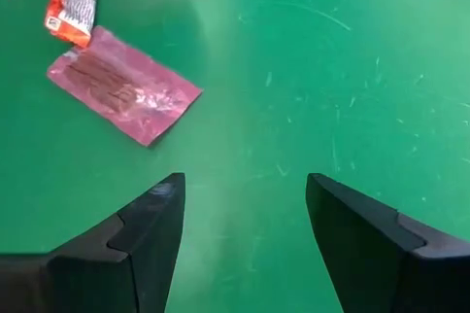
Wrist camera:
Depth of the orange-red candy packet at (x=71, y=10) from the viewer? 24.6 centimeters
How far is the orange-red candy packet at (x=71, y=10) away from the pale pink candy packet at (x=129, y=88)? 8.2 centimeters
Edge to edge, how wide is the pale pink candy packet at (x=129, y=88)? 5.9 centimeters
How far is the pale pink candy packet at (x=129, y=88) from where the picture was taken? 23.3 centimeters
